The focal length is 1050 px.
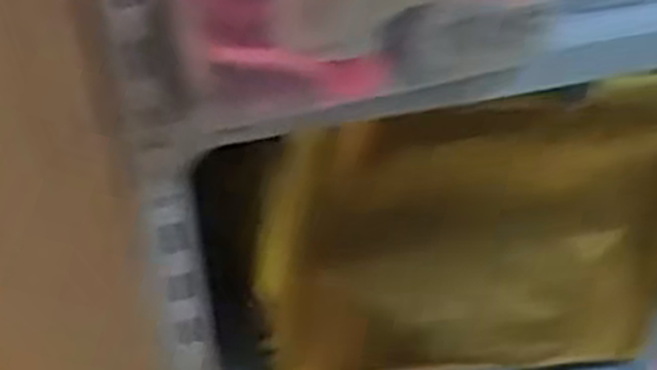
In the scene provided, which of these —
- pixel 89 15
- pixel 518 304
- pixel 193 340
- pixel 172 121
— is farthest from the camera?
pixel 518 304

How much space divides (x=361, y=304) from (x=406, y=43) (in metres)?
0.422

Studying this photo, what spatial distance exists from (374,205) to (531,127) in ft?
0.472

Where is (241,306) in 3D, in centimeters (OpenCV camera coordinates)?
(-8.0, 11.2, 96.1)

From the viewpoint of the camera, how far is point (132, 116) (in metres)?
0.634

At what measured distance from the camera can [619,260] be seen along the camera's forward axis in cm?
98.3

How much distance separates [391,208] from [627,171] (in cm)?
20.1

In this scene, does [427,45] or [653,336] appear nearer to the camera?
[427,45]

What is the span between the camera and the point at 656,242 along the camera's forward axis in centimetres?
97.2

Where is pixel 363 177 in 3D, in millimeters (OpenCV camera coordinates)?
(29, -6, 876)

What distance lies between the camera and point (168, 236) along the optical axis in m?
0.709

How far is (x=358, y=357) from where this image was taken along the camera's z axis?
101.4cm

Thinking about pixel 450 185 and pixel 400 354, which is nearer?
pixel 450 185

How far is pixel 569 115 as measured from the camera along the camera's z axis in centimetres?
86.1

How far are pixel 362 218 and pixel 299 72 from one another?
1.080ft

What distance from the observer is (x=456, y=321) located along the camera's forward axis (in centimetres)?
100.2

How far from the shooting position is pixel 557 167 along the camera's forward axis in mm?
906

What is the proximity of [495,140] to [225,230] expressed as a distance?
9.36 inches

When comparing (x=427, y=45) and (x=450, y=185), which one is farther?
(x=450, y=185)

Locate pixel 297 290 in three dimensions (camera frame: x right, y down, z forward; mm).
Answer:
(-29, 97, 959)

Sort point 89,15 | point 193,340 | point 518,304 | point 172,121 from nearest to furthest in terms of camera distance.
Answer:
point 89,15
point 172,121
point 193,340
point 518,304

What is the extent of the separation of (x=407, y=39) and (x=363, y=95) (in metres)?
0.046

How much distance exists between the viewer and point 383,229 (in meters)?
0.925
